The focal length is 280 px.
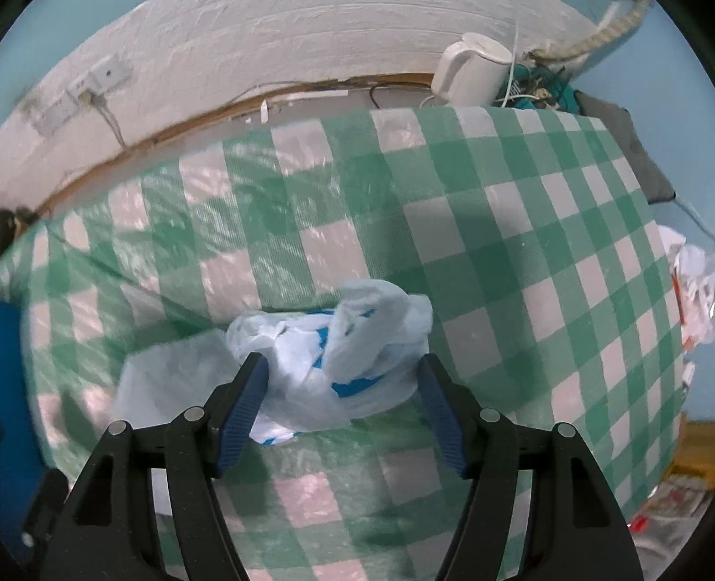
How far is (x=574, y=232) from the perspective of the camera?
6.47 inches

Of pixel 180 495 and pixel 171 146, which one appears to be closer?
pixel 180 495

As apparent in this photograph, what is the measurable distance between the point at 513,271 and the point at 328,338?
0.412 feet

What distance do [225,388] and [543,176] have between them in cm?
23.6

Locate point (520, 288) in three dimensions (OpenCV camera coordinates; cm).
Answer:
(10.3, -0.1, 15.7)

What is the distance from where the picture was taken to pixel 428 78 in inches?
24.29

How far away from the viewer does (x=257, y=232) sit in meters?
0.144

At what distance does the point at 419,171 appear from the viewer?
0.155m

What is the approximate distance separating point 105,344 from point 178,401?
0.066 meters

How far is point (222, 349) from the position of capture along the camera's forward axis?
13.2 centimetres

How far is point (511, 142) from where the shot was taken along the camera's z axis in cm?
16.2

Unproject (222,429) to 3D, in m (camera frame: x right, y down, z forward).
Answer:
(-0.038, 0.039, 0.066)

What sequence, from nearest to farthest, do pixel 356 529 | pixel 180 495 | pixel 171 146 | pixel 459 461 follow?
pixel 180 495, pixel 459 461, pixel 356 529, pixel 171 146

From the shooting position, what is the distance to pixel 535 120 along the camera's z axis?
16.3 cm

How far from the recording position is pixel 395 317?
0.306ft

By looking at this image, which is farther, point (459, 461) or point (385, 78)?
point (385, 78)

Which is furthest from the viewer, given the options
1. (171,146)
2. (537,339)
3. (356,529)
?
(171,146)

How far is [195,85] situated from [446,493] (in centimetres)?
82.0

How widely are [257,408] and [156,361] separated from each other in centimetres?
8.1

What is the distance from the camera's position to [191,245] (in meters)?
0.138

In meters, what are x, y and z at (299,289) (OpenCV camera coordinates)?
(-0.030, -0.001, 0.144)

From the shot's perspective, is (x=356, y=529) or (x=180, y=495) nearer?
(x=180, y=495)

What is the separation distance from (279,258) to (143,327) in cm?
9.4
